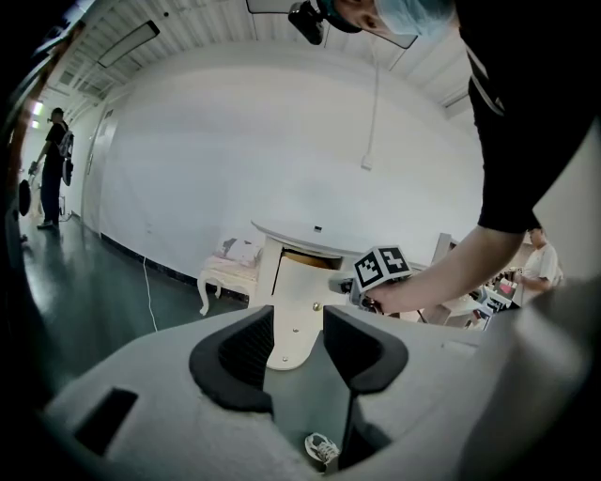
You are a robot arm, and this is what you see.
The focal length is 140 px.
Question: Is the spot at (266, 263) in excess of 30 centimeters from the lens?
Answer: yep

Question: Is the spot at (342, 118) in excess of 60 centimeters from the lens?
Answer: yep

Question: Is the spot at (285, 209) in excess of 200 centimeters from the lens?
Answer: nope

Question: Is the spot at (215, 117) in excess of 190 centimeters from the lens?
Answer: nope

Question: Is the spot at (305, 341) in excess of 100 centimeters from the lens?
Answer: nope

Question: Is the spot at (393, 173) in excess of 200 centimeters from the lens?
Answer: nope

